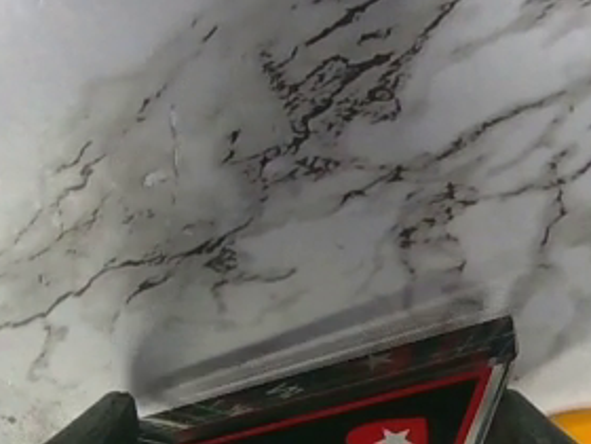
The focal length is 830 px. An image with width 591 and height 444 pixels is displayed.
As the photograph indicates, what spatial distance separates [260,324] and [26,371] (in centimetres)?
4.5

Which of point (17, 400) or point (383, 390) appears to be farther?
point (17, 400)

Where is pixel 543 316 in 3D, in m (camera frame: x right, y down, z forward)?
(0.043, 0.016, 0.141)

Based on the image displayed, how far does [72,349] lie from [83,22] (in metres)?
0.061

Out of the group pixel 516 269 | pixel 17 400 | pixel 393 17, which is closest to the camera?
pixel 393 17

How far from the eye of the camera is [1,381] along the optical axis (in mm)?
154

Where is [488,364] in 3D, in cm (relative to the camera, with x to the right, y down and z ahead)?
(3.2, 2.3, 13.3)

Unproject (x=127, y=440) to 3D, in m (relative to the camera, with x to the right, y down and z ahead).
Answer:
(-0.027, 0.035, 0.130)

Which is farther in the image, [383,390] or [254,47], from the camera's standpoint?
[383,390]

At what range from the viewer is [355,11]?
112mm

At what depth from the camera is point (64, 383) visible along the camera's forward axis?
0.154 metres

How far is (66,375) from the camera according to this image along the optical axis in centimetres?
15.3

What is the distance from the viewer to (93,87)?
120mm

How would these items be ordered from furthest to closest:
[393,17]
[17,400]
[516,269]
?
[17,400] → [516,269] → [393,17]

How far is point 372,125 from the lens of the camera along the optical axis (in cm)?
12.2

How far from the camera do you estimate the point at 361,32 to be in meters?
0.114

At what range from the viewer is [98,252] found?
0.136 m

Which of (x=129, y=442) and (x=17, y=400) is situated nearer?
(x=129, y=442)

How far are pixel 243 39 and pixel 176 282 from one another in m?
0.044

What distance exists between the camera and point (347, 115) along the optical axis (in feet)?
0.397

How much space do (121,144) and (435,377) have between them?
0.202ft

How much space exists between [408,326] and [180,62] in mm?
59
